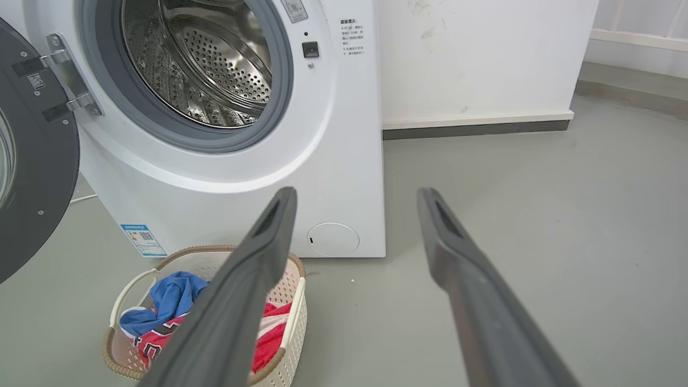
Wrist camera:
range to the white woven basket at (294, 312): 18.3 in
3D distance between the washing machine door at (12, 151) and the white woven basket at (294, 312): 19.1 in
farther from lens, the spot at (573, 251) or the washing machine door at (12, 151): The spot at (573, 251)
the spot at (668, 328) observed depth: 20.9 in
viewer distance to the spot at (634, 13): 46.8 in
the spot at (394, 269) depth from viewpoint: 28.2 in
